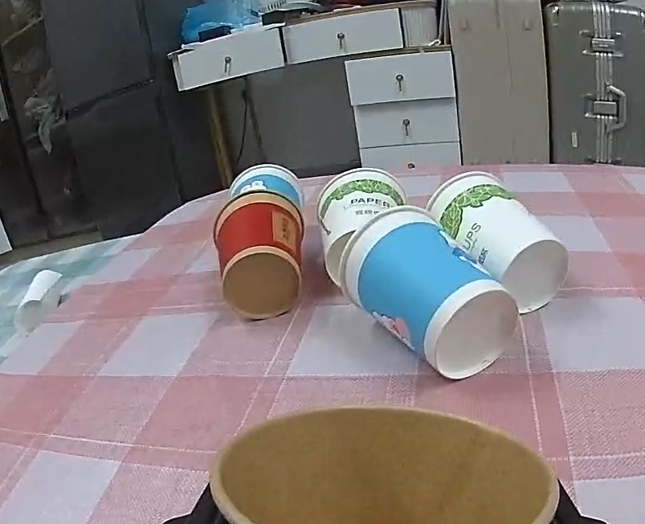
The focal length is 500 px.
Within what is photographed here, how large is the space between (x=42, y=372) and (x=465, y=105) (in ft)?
4.818

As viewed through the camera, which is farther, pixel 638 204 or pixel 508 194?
pixel 638 204

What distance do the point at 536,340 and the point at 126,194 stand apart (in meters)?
2.019

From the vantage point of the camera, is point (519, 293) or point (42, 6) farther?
point (42, 6)

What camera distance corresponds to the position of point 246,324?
1.114 ft

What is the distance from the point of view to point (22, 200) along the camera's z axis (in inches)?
90.54

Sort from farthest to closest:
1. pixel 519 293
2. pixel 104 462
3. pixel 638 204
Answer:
pixel 638 204
pixel 519 293
pixel 104 462

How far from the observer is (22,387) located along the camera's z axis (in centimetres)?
33.4

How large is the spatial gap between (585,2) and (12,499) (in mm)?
1734

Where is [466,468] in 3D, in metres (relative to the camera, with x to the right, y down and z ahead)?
(0.035, 0.050, 0.109)

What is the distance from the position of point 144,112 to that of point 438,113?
110.1 cm

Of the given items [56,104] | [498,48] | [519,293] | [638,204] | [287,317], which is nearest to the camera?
[519,293]

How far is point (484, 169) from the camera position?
57.2 centimetres

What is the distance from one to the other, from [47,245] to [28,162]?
0.466 meters

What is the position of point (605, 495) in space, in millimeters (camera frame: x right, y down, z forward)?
(111, 89, 155)

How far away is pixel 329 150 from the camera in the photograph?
85.82 inches

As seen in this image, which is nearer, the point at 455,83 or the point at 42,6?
the point at 455,83

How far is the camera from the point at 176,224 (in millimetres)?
614

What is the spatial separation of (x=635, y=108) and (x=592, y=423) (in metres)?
1.514

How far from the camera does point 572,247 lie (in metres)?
0.351

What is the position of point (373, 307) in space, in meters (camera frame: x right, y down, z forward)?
(0.028, 0.024, 0.264)

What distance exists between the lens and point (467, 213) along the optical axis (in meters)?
0.297

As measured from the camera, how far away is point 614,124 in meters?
1.333
